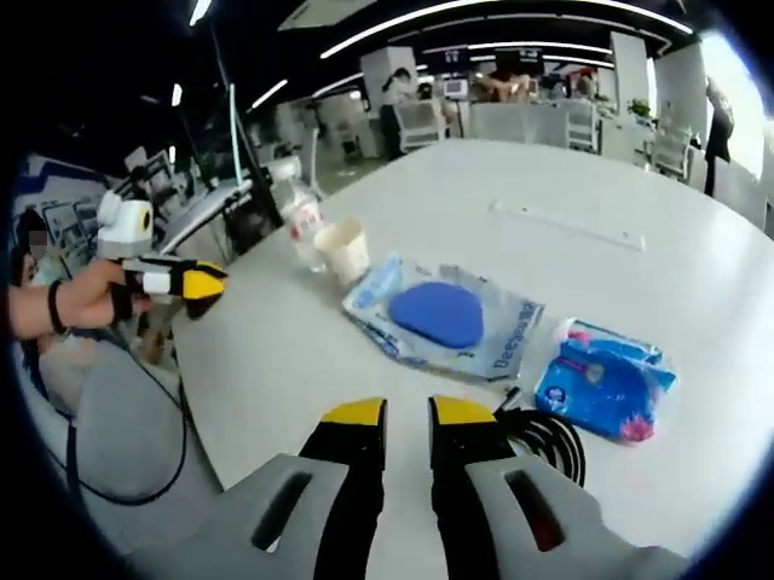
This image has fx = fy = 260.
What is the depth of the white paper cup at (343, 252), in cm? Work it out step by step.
True size ~ 5.4 cm
Endpoints: (325, 263), (366, 240)
Size in the image = sqrt((366 - 325)**2 + (263 - 240)**2) = 47 px
Depth = focal length * true size / size in the image = 260 * 5.4 / 47 = 29.9 cm
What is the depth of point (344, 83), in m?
3.44
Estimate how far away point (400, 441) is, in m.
0.18
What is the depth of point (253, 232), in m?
1.60
